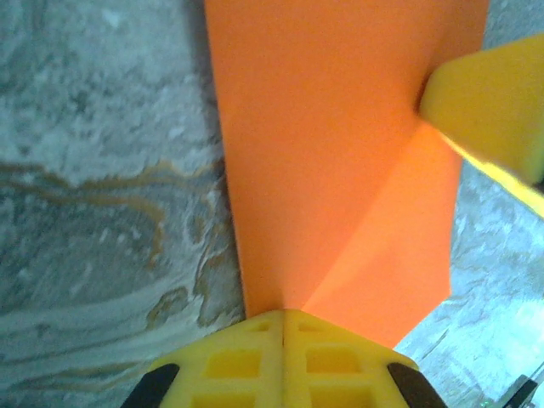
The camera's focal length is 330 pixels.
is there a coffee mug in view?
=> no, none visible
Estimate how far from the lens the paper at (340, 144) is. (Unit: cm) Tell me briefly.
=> 8.3 cm.
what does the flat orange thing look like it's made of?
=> It looks like paper or thin card.
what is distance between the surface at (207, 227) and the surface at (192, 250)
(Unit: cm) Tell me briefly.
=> The distance is about 0.6 cm.
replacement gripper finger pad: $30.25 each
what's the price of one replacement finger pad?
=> $30.25
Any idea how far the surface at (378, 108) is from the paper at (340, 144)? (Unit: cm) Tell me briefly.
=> 1.6 cm
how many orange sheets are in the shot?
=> one
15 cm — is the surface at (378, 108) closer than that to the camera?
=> yes
